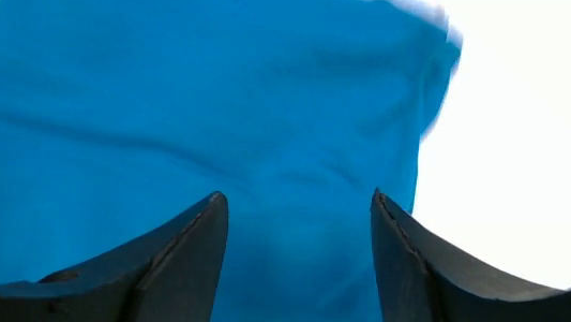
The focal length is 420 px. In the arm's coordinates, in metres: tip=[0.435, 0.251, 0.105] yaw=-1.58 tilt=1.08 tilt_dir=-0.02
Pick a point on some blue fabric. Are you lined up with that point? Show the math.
Blue fabric: pixel (155, 75)
Where the gripper would land, going straight down: (300, 214)
Gap right in the picture ≈ -0.076 m
Gap up in the picture ≈ 0.069 m
Picture right, in the arm's axes = (cos(yaw), sin(yaw)) = (cos(-1.58), sin(-1.58)) = (-0.009, -1.000)
Picture up, in the arm's axes = (-sin(yaw), cos(yaw)) = (1.000, -0.009)
Move = gap right × picture right + gap up × picture up = -0.076 × (-0.009, -1.000) + 0.069 × (1.000, -0.009) = (0.070, 0.075) m
Target = tip + move = (0.435, 0.251) + (0.070, 0.075) = (0.505, 0.326) m
Distance to move = √(0.070² + 0.075²) = 0.103 m
Lined up (within 0.02 m)? 0.103 ≥ 0.02, so no
